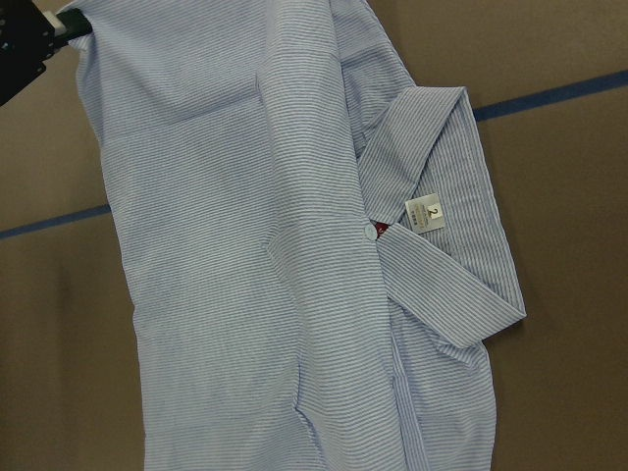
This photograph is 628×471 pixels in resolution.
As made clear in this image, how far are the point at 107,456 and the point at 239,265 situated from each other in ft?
0.81

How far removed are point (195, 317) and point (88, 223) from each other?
0.18m

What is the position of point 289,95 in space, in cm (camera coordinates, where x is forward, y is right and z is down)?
(33.7, -1.9, -10.3)

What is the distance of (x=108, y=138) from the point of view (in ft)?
1.55

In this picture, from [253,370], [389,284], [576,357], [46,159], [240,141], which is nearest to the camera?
[576,357]

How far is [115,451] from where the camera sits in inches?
17.63

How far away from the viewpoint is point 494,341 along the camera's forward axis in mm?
303

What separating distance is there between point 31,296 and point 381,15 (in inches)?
19.18

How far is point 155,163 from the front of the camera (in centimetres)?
45.1

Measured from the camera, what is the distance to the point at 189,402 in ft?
1.31

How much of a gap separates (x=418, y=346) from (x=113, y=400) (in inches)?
12.62

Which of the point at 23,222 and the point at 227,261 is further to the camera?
the point at 23,222

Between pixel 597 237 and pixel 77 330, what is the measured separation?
491mm

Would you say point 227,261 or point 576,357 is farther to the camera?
point 227,261

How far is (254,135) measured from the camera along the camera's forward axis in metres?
0.40

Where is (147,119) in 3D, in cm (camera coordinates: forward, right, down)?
(45.2, -16.7, -11.5)

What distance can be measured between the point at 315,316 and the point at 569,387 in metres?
0.17

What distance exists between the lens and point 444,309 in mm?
312

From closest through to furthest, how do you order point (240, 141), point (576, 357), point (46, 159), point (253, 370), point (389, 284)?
point (576, 357)
point (389, 284)
point (253, 370)
point (240, 141)
point (46, 159)

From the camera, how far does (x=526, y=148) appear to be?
0.30 meters

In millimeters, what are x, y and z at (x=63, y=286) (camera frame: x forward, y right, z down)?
(506, -281, 58)

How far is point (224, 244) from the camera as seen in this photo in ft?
1.33
